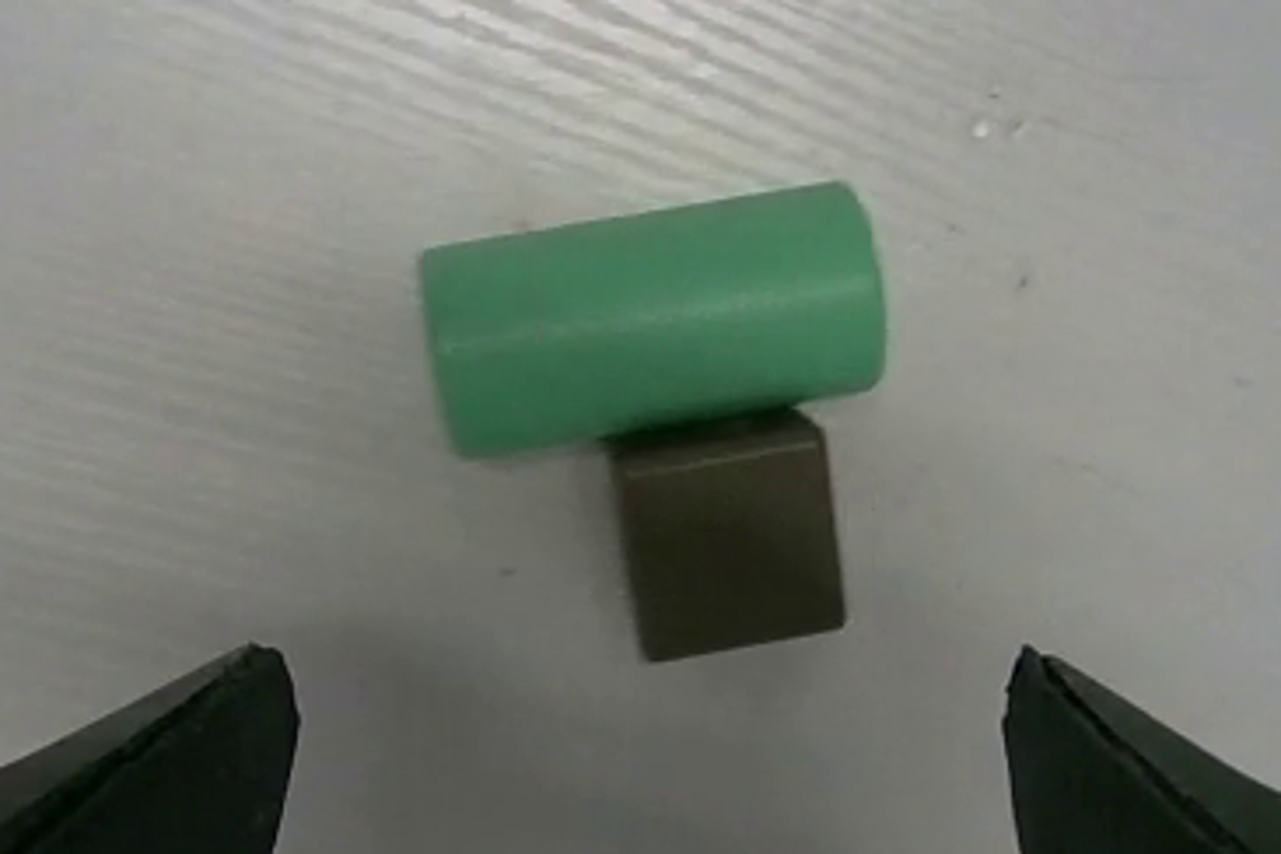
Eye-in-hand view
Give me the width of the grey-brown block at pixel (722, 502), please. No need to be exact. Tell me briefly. The grey-brown block at pixel (722, 502) measures 3 centimetres across.
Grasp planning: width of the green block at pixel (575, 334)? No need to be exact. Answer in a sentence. The real width of the green block at pixel (575, 334) is roughly 3 centimetres.
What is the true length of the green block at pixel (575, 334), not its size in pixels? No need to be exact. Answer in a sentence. The object referred to as the green block at pixel (575, 334) is roughly 6 centimetres long.
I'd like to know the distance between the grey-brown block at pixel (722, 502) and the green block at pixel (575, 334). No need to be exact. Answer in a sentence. As the crow flies, the grey-brown block at pixel (722, 502) to the green block at pixel (575, 334) is 3 centimetres.
